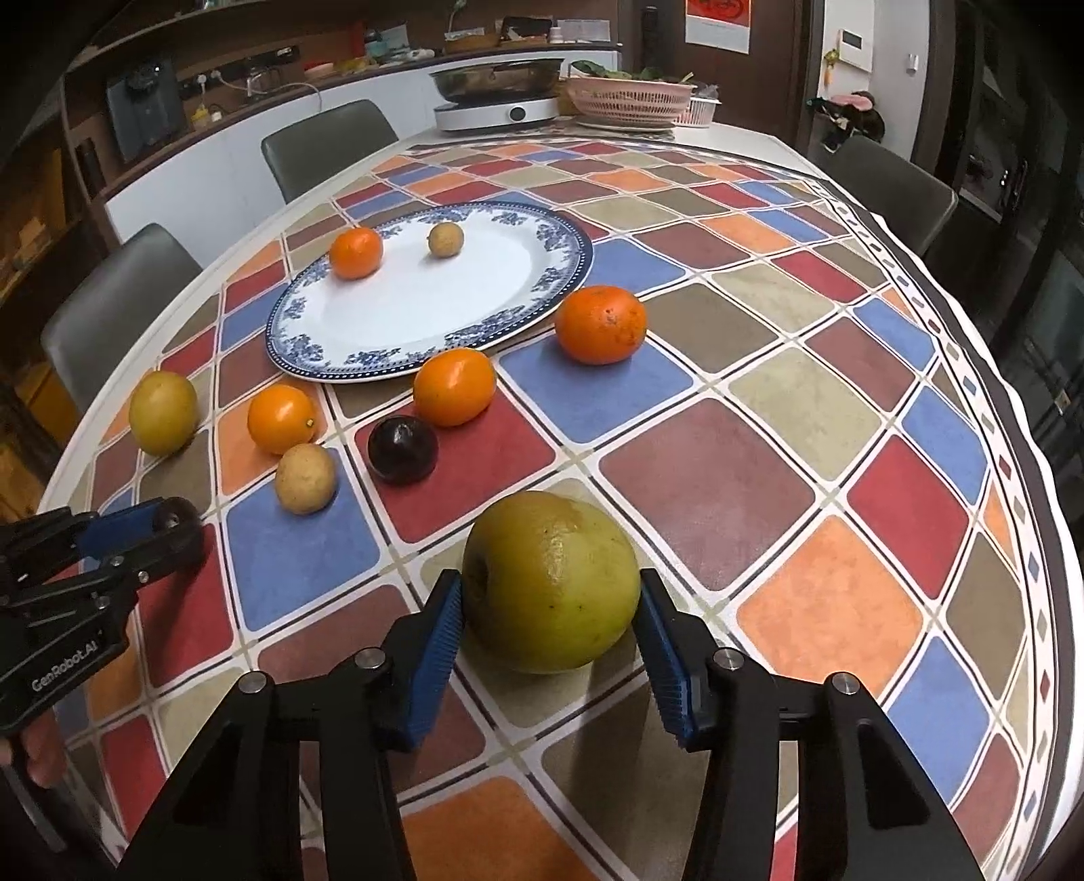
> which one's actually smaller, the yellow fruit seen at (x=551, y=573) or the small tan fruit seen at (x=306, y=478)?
The small tan fruit
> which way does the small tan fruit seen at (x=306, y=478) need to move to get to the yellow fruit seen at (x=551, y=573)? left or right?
Right
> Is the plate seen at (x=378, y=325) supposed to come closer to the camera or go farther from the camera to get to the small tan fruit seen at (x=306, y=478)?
Closer
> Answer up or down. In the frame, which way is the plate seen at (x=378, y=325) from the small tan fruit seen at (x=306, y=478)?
Up
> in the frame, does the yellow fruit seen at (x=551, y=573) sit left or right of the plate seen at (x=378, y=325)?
Right
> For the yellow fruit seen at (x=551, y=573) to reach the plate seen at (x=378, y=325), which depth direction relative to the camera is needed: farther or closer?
Farther
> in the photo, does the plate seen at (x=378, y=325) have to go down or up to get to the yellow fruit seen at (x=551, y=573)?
Down
